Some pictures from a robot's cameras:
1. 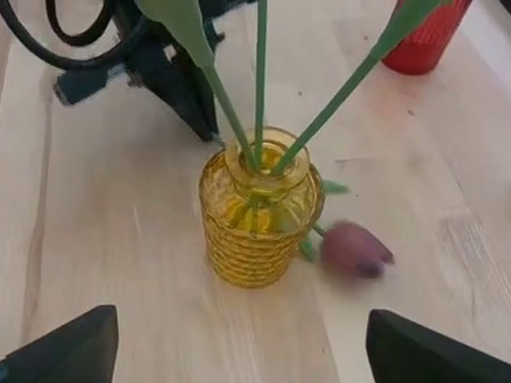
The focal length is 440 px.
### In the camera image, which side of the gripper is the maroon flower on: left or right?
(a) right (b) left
a

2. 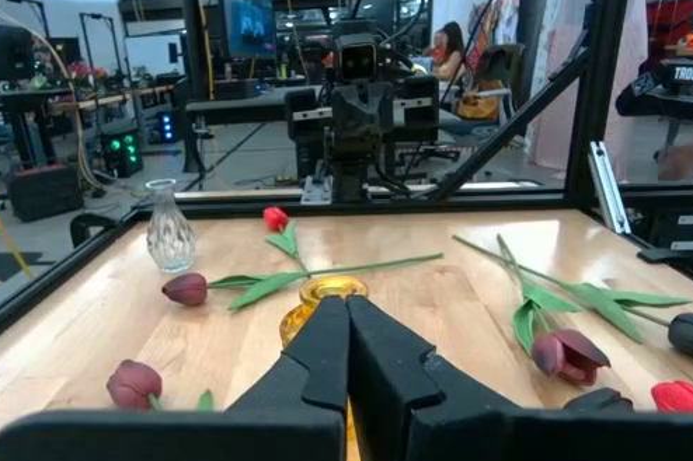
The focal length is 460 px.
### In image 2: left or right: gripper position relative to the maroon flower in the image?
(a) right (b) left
a

